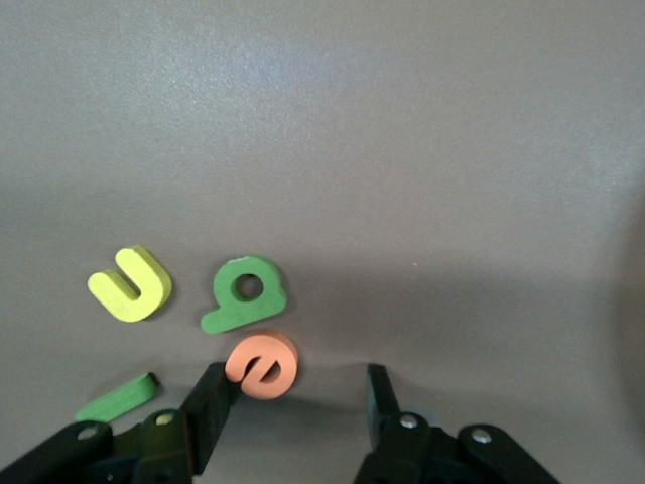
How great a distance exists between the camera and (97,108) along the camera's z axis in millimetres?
142

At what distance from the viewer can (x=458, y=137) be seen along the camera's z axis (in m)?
0.142

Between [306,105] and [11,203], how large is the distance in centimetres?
11.7

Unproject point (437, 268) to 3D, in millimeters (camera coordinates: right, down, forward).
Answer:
(43, 10, 148)

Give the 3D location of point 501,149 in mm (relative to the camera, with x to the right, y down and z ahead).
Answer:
(65, -35, 143)

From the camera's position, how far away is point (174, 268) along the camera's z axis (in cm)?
14.9

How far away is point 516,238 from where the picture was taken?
0.481 feet

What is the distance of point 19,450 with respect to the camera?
6.21 inches

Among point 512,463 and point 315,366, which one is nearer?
point 512,463

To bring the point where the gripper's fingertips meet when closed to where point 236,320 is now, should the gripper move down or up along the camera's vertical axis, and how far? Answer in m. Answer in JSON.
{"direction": "up", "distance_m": 0.032}

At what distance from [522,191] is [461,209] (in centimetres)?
2.4

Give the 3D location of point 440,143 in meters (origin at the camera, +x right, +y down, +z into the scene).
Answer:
(0.042, -0.037, 0.143)

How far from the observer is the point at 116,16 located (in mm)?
138

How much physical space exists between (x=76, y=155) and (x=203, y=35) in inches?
2.54

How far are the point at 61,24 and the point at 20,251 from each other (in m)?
0.085

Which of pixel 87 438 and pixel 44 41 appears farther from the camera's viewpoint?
pixel 44 41

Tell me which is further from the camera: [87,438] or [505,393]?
[505,393]

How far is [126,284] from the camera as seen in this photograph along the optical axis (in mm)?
147

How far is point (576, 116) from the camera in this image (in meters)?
0.141

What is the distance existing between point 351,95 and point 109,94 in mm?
88

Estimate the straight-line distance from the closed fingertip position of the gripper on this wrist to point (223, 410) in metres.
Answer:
0.032

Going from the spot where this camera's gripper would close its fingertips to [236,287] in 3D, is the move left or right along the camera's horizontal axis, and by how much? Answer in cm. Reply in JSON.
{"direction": "left", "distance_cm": 2.3}

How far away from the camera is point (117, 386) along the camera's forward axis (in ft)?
0.507

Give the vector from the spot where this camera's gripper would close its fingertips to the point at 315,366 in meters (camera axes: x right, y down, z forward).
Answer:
(0.007, -0.012, -0.011)
